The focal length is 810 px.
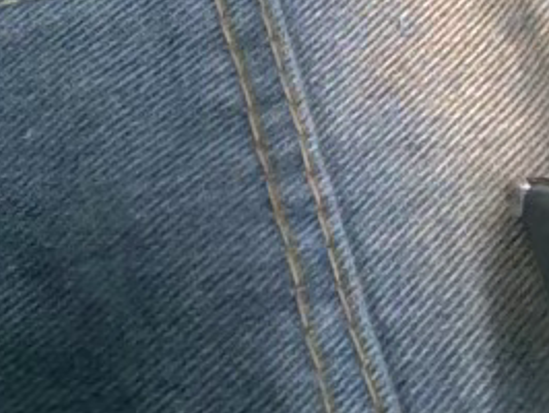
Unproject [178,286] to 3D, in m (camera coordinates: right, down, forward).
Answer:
(-0.011, 0.009, 0.097)

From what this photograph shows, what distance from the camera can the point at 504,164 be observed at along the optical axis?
106 mm

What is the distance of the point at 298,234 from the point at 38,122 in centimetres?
3.6

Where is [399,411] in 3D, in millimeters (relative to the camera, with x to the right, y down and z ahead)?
(14, 23, 93)

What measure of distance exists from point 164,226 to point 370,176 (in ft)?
0.086

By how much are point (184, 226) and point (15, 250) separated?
21 mm

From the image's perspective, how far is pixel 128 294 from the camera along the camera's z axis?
3.80 inches

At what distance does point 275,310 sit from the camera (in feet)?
0.315

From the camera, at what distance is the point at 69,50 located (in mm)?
106

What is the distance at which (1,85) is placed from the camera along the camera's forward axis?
0.104 m

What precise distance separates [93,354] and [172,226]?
1.8 centimetres

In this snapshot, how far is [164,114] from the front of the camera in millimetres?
104

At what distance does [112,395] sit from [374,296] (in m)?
0.032

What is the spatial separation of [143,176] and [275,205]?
17 millimetres

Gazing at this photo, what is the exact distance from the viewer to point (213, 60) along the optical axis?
0.348ft

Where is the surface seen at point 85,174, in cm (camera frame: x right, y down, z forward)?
(-2.4, -0.4, 10.1)

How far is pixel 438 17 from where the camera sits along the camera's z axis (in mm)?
111

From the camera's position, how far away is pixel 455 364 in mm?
96
